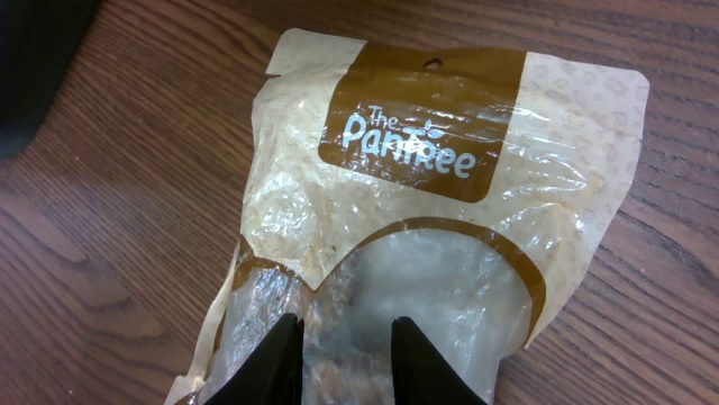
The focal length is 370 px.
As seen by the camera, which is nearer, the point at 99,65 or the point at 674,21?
the point at 674,21

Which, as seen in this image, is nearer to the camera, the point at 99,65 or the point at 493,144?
the point at 493,144

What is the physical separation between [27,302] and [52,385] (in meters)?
0.05

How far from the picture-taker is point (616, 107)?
132 mm

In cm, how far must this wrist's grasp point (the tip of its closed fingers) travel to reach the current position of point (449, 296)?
5.0

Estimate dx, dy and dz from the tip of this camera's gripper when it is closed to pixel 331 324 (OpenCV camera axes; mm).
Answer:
(-9, 11, 41)

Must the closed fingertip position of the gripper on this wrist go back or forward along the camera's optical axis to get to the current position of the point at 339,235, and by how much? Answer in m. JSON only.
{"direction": "forward", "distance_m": 0.050}

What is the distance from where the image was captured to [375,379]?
0.13 m

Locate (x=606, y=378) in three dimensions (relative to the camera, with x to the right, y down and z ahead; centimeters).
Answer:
(9.0, 6.4, 13.1)

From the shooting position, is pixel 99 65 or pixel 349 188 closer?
pixel 349 188

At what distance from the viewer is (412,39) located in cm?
16.3

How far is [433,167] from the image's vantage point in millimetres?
141

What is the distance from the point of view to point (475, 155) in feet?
0.45

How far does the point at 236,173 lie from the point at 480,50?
127mm

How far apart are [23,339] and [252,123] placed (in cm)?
19.8

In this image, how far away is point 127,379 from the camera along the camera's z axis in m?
0.19

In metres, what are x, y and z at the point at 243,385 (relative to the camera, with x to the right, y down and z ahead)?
(-0.019, 0.031, 0.061)

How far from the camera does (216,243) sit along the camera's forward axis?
7.22 inches

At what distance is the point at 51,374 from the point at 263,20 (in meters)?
0.23

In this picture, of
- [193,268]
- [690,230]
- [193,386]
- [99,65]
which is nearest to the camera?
[690,230]

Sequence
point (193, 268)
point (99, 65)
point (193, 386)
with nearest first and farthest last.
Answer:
point (193, 386) → point (193, 268) → point (99, 65)

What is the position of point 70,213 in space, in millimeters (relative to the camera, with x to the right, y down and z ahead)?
(-171, 7, 215)

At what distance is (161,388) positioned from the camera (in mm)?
186

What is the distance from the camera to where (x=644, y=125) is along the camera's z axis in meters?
0.13

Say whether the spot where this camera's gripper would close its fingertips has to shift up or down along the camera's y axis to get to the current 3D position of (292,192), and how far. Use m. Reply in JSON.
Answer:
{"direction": "up", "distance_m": 0.038}

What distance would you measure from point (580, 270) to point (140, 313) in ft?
0.68

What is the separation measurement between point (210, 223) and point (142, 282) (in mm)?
53
